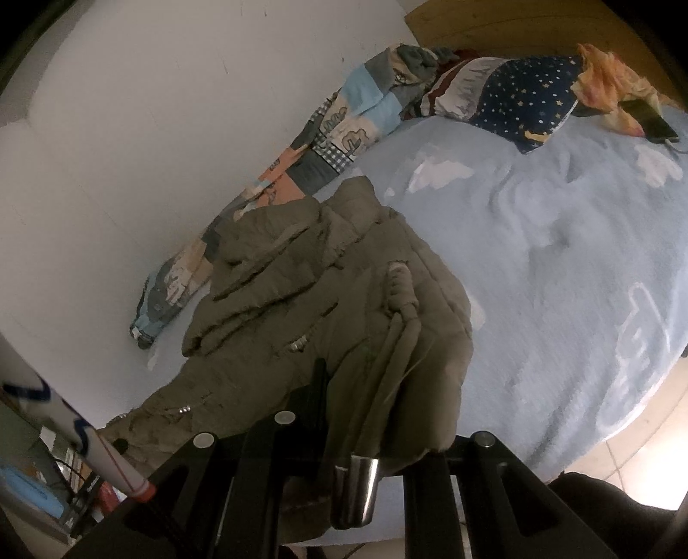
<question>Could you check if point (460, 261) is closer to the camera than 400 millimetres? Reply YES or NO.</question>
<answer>YES</answer>
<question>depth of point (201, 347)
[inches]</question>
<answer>The camera is 16.6 inches from point (201, 347).</answer>
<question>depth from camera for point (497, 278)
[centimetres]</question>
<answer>Approximately 23.3 centimetres.</answer>
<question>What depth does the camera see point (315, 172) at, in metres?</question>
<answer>Point (315, 172) sits about 0.761 metres away.</answer>
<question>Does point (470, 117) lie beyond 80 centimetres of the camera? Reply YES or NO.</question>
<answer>NO</answer>
